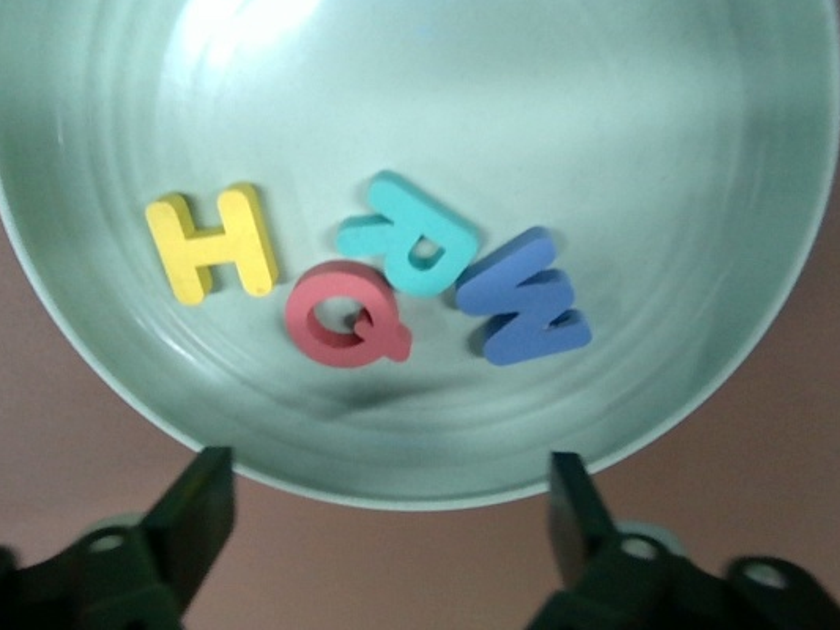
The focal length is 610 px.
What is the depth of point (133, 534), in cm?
11.1
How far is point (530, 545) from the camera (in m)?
0.228
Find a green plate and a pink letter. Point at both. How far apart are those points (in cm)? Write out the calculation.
Green plate: at (594, 59), depth ≈ 15.3 cm
Pink letter: at (379, 334), depth ≈ 17.9 cm
Gap across the image ≈ 9.2 cm
Depth gap = 17.9 - 15.3 = 2.6 cm
Straight-line distance = sqrt(gap across the image^2 + depth gap^2) = sqrt(9.2^2 + 2.6^2) = 9.6 cm
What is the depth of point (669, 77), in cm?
15.3
